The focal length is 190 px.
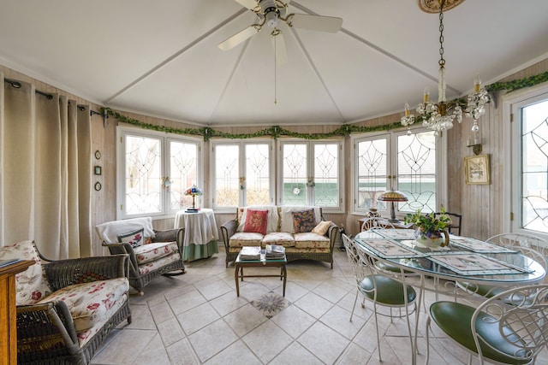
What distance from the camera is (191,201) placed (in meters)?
3.99

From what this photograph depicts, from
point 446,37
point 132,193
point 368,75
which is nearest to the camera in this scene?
point 446,37

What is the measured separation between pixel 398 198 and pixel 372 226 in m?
0.92

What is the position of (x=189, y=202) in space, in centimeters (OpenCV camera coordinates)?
(-179, 42, 398)

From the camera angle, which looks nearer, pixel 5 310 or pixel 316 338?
pixel 5 310

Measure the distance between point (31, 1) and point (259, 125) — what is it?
310 centimetres

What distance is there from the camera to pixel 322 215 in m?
3.78

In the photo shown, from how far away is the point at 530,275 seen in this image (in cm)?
119

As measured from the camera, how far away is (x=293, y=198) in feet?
13.6

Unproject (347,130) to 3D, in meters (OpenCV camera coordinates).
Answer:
(1.54, -1.10, 3.94)

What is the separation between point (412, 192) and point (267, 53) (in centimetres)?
333

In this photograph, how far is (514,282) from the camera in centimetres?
113

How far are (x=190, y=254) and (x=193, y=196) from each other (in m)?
1.04

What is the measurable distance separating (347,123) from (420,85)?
4.51 feet

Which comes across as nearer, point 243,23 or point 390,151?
point 243,23

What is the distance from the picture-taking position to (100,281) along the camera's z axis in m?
1.77

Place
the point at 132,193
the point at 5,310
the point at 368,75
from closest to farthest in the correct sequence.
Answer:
1. the point at 5,310
2. the point at 368,75
3. the point at 132,193

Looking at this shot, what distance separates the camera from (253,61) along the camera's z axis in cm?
261

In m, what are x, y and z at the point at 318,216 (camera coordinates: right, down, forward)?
(0.89, 0.68, 3.72)

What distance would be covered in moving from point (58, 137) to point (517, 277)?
4.49 meters

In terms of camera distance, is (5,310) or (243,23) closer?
(5,310)

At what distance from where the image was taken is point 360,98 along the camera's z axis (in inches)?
129

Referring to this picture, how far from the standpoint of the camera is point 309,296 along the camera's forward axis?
228cm
